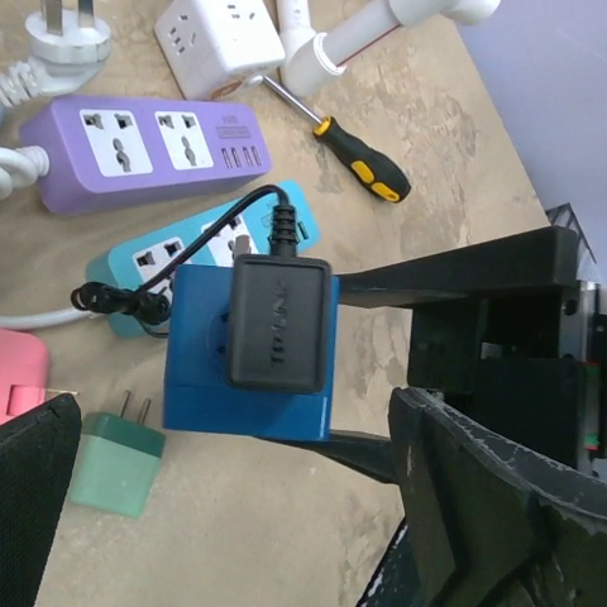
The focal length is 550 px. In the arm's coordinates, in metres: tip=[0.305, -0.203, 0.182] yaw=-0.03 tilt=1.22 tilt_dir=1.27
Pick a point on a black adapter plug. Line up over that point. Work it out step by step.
Black adapter plug: at (280, 294)
Spot straight below the gripper: (242, 397)
Offset right in the image ≈ -0.003 m
Offset up in the image ≈ 0.024 m
Image right, in the arm's axes = (cos(yaw), sin(yaw)) = (cos(-0.03), sin(-0.03)) = (1.000, -0.030)
Image up, in the arm's axes = (-sin(yaw), cos(yaw)) = (0.030, 1.000)
Move = offset right × image right + offset up × image up = -0.003 × (1.000, -0.030) + 0.024 × (0.030, 1.000) = (-0.002, 0.024) m
Target = tip + move = (0.305, -0.203) + (-0.002, 0.024) = (0.303, -0.179) m
Distance to move = √((-0.002)² + 0.024²) = 0.024 m
Lined up before the move (within 0.02 m)? 0.024 ≥ 0.02, so no
